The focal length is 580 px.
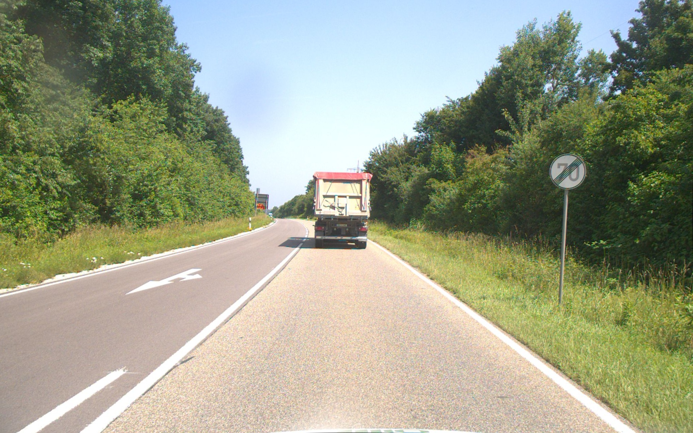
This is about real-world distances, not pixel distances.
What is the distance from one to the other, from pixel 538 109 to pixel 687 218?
32.2m

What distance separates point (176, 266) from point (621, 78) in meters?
22.7

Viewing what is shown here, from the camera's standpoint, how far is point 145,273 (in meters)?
14.2

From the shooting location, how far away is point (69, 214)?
80.4 feet

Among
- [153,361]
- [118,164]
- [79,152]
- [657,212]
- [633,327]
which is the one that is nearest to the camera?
[153,361]

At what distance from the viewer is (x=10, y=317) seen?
8.07m

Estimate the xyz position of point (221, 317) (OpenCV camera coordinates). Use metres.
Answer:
(-1.93, 1.47, 8.59)

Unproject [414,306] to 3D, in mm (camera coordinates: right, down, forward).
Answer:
(1063, 1526, 9955)

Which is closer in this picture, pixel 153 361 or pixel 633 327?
pixel 153 361

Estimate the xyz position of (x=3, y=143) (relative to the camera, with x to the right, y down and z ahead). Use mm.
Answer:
(-12985, -2476, 21708)

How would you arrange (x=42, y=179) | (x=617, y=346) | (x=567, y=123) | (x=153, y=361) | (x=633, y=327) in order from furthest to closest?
(x=42, y=179) → (x=567, y=123) → (x=633, y=327) → (x=617, y=346) → (x=153, y=361)

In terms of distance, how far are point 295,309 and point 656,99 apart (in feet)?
35.5

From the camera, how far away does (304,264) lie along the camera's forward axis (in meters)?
18.2

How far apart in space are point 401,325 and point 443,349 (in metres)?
1.46

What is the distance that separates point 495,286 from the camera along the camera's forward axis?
13.0 meters

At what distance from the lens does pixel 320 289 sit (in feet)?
39.8

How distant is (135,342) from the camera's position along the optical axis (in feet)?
22.4

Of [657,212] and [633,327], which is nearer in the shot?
[633,327]

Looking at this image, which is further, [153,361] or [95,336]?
[95,336]

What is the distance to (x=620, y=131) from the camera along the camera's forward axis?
1562 cm

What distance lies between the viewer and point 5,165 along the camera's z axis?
64.5 feet

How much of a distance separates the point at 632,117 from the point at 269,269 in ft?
34.1

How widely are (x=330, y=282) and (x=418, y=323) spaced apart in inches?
204
